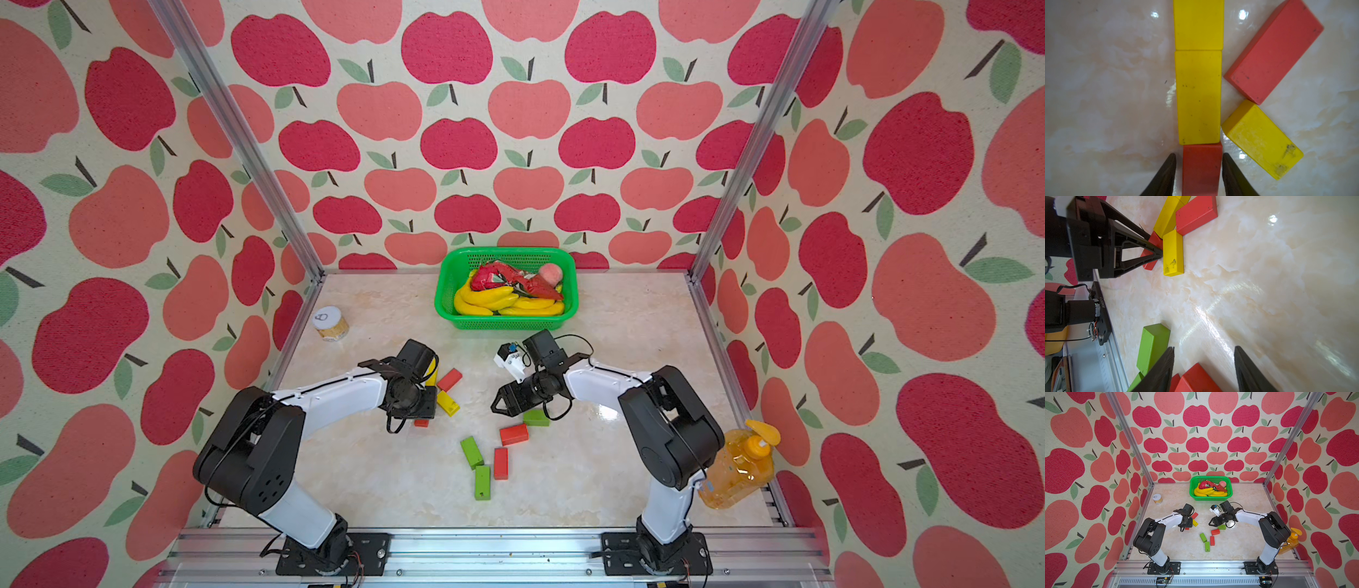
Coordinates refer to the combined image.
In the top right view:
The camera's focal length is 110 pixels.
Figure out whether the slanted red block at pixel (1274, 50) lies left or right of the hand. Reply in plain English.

Confirmed: right.

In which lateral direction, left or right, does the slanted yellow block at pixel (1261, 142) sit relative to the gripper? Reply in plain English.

I'm going with right.

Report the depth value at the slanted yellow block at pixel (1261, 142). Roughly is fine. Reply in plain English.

It's 8 centimetres away.

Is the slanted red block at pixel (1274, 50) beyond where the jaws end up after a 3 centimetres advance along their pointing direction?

no

